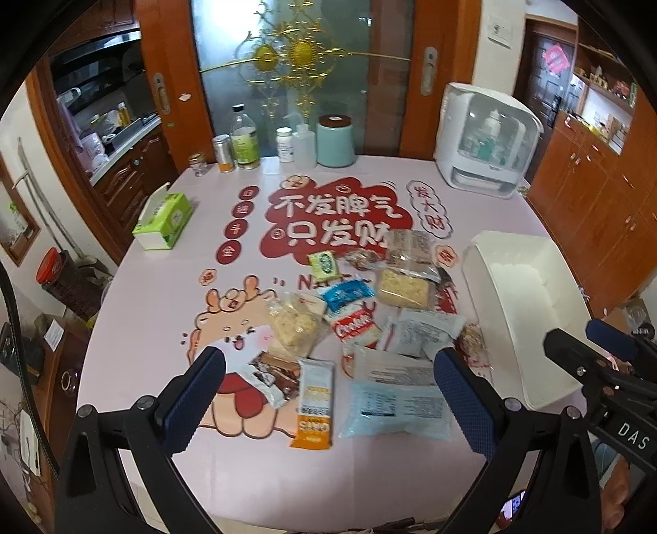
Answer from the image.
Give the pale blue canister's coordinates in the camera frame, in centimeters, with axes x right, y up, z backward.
[2.4, 35.4, -58.3]

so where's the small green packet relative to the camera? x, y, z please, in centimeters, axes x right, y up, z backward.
[-0.3, 2.2, -42.8]

